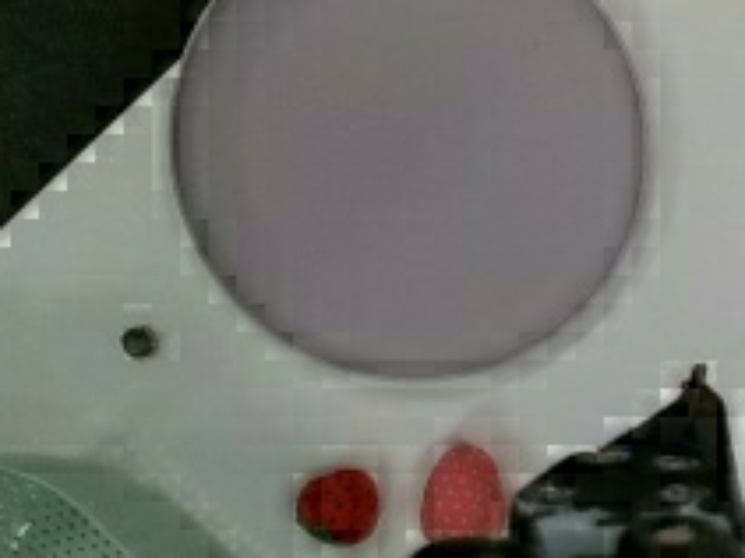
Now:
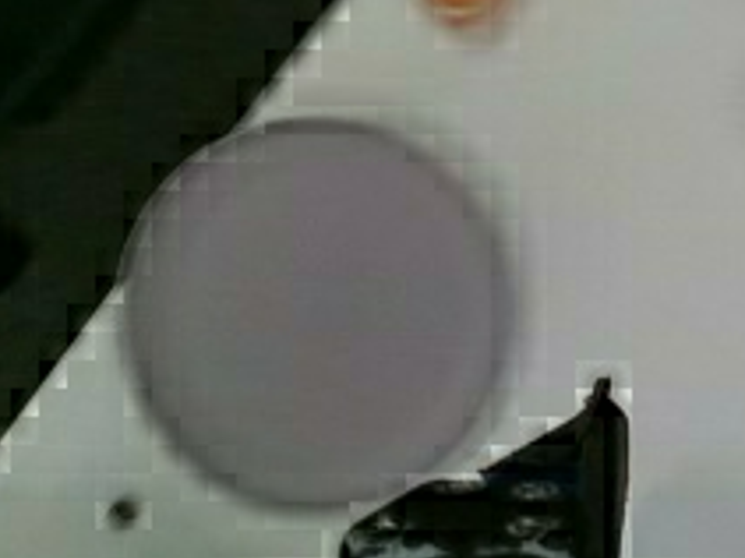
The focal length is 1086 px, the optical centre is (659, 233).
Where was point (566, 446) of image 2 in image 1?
on the gripper
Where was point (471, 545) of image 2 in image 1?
on the gripper
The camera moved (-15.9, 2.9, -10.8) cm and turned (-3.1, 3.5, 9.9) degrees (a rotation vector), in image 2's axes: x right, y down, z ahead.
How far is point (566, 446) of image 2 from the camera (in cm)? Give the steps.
Match in image 1: it moves with the camera, so can't triangulate
Estimated depth ≈ 13.7 cm
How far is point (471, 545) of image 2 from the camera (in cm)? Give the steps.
Match in image 1: it moves with the camera, so can't triangulate
Estimated depth ≈ 11.2 cm
